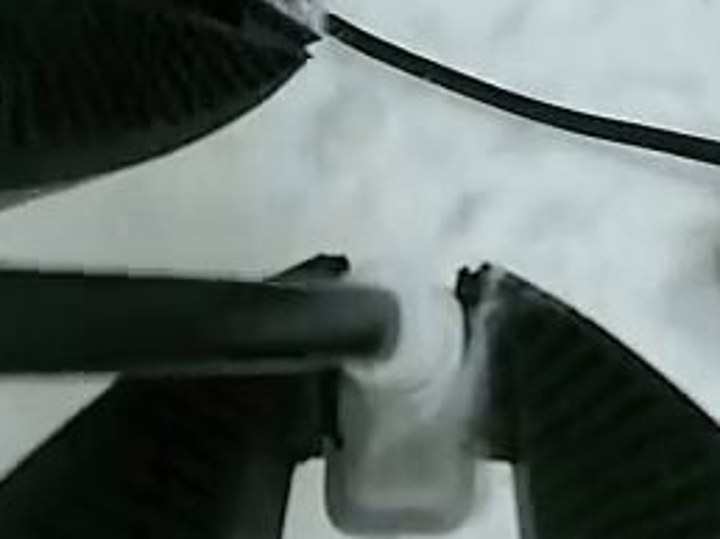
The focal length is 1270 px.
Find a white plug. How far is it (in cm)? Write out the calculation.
Position in the image: (392, 445)
Opposite edges: (337, 408), (476, 412)
Apparent size = √((476 − 337)² + (412 − 408)²) = 139 px
Real size ≈ 1.3 cm
Distance from the camera = focal length × real size ÷ apparent size = 1270 × 1.3 ÷ 139 = 11.9 cm
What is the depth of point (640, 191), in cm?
27.6
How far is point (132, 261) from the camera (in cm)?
26.2
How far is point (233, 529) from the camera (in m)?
0.094
